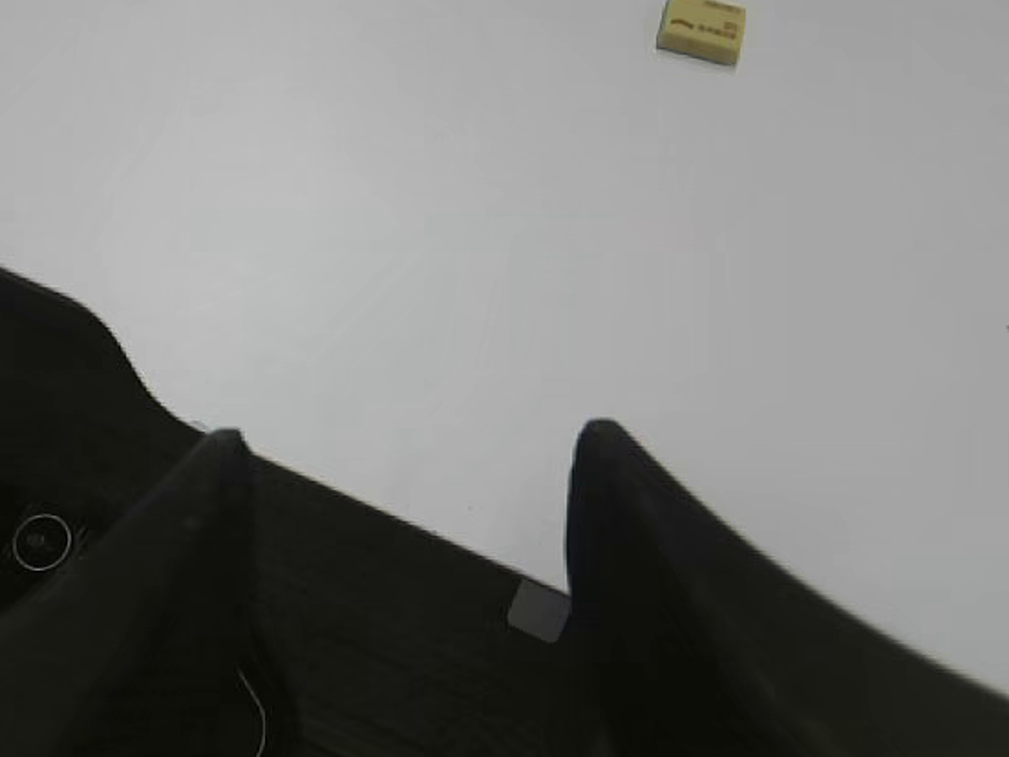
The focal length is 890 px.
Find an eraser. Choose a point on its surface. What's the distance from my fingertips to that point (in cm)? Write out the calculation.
Where the fingertips would meet: at (419, 494), depth ≈ 12.1 cm
Eraser: at (702, 28), depth ≈ 36.0 cm
Ahead = object depth - fingertip depth = 36.0 - 12.1 = 23.9 cm
Right of the fingertips ≈ 11.1 cm
Down from the fingertips ≈ -13.7 cm
Total distance = sqrt(ahead^2 + right^2 + down^2) = sqrt(23.9^2 + 11.1^2 + (-13.7)^2) = 29.7 cm
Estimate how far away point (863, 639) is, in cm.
7.3
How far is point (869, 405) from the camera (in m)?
0.328
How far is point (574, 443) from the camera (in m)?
0.317
